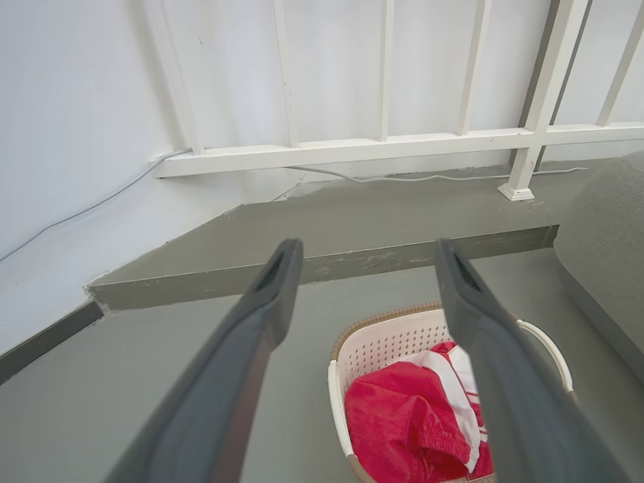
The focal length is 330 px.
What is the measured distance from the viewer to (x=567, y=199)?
0.820 metres

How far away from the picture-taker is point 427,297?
0.681 m

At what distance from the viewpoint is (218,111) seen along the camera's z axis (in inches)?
29.12

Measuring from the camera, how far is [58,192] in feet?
1.869

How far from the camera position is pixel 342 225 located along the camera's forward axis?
0.789 metres

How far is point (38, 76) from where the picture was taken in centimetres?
48.9

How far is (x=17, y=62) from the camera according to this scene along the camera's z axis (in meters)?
0.465

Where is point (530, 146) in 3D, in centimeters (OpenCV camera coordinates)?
(51.7, -23.7, 75.1)

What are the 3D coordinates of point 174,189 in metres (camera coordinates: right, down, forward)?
(-0.315, -0.113, 0.734)

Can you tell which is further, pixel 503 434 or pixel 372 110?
pixel 372 110

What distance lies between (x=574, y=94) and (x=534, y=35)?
0.232 meters

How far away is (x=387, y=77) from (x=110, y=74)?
48.3 cm

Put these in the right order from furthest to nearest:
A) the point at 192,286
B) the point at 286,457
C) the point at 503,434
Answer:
the point at 192,286
the point at 286,457
the point at 503,434

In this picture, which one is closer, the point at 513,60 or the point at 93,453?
the point at 93,453

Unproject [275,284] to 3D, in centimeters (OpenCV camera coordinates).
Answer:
(-1.2, 1.2, 9.2)

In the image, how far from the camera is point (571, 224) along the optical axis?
1.829ft

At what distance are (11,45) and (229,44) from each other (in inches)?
14.26

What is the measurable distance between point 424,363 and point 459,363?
0.063 m

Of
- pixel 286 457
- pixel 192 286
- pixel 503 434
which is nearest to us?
pixel 503 434

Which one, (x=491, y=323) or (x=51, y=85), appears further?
(x=51, y=85)

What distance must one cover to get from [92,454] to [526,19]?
1.257m

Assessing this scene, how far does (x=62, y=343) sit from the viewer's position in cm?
67.0

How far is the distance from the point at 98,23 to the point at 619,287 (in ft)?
2.998
